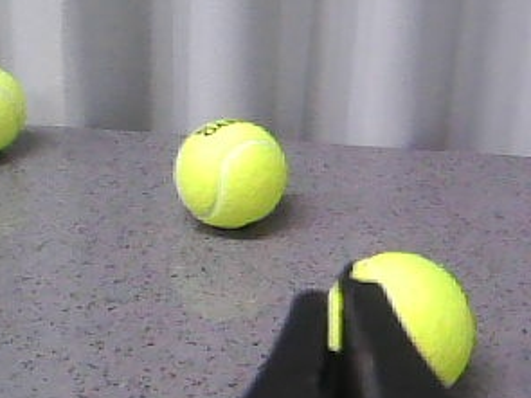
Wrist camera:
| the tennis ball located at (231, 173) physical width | 67 mm. |
